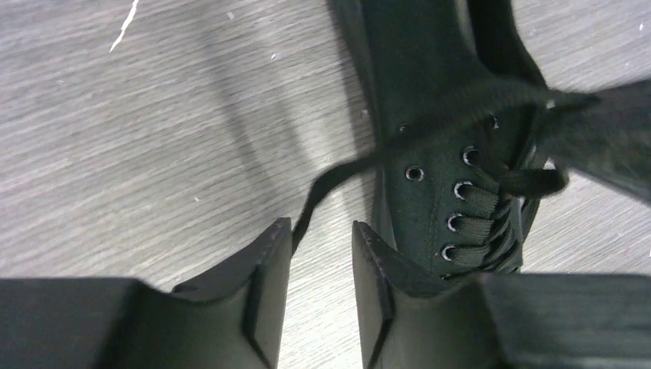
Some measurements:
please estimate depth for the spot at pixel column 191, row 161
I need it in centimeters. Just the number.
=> 15.6
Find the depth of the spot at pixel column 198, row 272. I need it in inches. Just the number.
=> 3.4
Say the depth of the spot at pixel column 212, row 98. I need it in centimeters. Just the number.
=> 15.2
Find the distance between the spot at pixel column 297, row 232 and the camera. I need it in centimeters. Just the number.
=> 18.2
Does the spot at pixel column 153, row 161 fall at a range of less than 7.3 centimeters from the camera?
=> no
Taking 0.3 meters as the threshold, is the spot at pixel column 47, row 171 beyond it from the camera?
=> no
